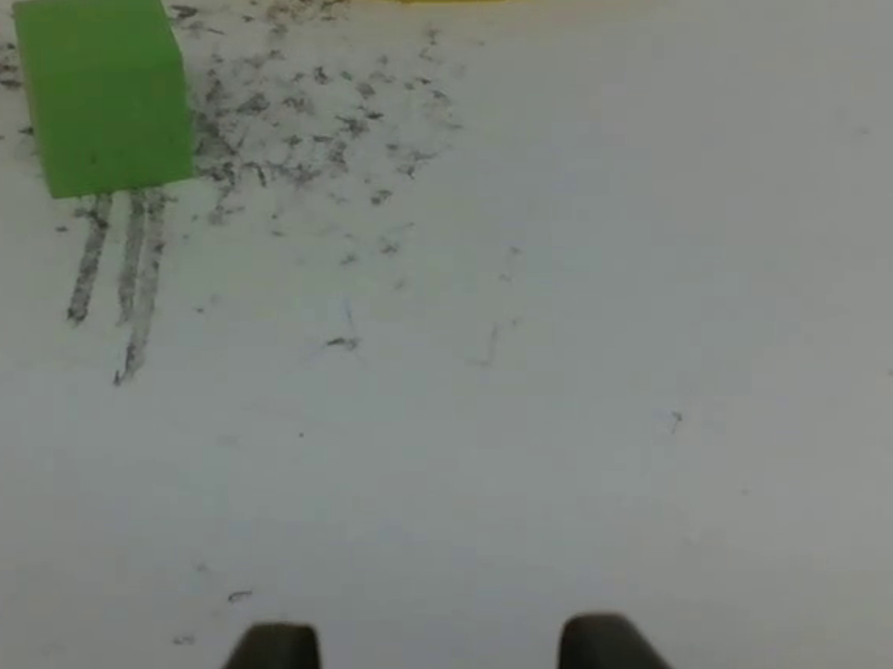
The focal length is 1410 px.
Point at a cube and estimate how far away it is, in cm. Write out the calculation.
Position in the image: (98, 50)
Endpoints: (29, 102), (183, 80)
Size in pixels = √((183 - 29)² + (102 - 80)²) = 156 px
True size ≈ 3.5 cm
Depth = focal length × true size / size in pixels = 1410 × 3.5 / 156 = 31.6 cm
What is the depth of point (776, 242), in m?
0.343
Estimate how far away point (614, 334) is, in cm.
31.7
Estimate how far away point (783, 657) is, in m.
0.255
